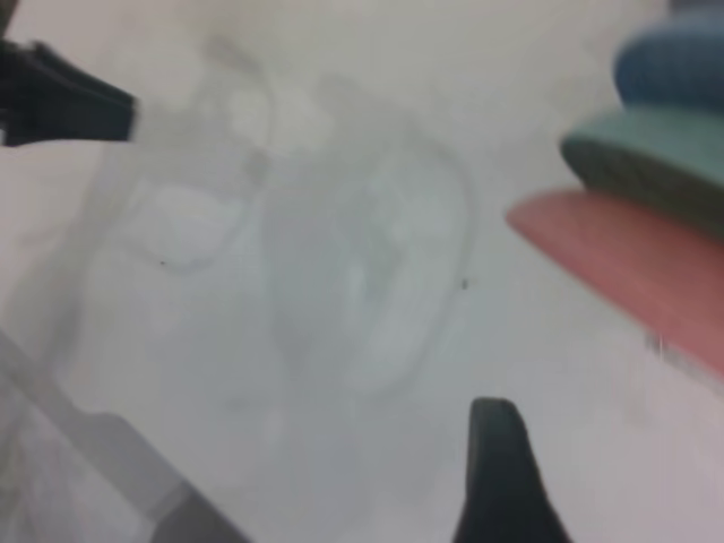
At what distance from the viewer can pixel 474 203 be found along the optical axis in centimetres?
44.5

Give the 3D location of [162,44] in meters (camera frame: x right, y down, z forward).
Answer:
(-0.181, -0.218, 0.649)

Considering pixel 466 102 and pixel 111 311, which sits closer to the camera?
pixel 466 102

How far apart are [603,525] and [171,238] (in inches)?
16.03

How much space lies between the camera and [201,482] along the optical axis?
0.538 m

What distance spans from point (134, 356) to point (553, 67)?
412mm

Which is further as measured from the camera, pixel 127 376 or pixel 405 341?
pixel 127 376

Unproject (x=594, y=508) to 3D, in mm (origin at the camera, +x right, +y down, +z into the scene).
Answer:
(130, 126, 378)

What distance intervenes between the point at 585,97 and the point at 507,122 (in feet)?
0.161

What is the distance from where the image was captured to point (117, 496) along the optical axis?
0.583 meters

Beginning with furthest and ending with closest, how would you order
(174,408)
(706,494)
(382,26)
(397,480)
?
(174,408)
(382,26)
(397,480)
(706,494)

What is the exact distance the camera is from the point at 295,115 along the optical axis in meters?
0.543

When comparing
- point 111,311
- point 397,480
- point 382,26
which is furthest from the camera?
point 111,311

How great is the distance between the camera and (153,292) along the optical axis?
1.977 ft

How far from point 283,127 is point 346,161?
0.073 meters

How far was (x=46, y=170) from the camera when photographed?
0.724m

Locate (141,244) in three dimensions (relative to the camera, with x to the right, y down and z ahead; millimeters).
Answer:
(-192, -29, 621)

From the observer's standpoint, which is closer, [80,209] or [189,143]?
[189,143]

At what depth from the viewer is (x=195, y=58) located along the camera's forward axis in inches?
24.38

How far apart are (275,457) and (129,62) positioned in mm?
413

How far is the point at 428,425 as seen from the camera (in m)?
0.439

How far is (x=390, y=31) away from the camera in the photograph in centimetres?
50.6

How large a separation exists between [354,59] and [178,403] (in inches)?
12.10
